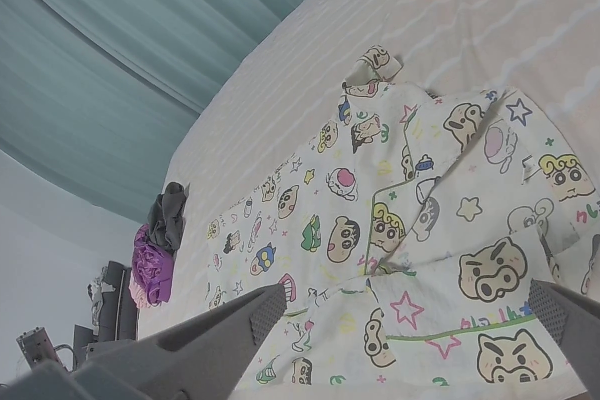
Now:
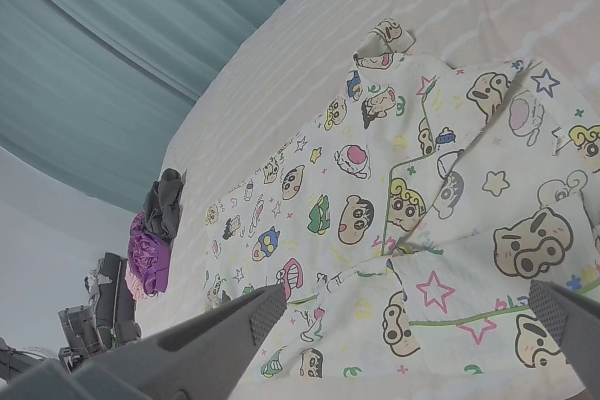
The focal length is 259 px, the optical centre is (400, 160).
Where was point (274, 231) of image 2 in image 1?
[271, 247]
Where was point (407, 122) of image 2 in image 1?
[391, 148]
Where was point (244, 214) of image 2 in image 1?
[244, 230]
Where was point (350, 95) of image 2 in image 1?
[341, 119]
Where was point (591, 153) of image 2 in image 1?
[558, 182]
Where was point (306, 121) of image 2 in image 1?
[301, 142]
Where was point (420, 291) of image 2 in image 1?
[393, 309]
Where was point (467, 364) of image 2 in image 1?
[435, 376]
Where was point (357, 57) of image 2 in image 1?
[345, 85]
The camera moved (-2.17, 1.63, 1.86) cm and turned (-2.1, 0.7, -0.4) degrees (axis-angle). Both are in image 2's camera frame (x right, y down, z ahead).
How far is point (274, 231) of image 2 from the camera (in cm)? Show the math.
In image 1: (271, 247)
Lens distortion: too large to triangulate
Estimated depth ≈ 33.6 cm
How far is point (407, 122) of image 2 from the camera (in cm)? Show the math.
In image 1: (391, 148)
Lens distortion: small
Without the rotation = (391, 148) rotated by (2.1, -0.7, 0.4) degrees = (388, 138)
Disparity in x = 388 - 407 = -19 px
Pixels from centre = 388 - 400 = -12 px
Depth = (focal length * move right - pixels from centre * move ahead) / disparity = (259 * (-2.17) - (-12) * 1.86) / (-19) = (-562.03 - (-22.32)) / (-19) = -539.71 / (-19) = 28.4 cm
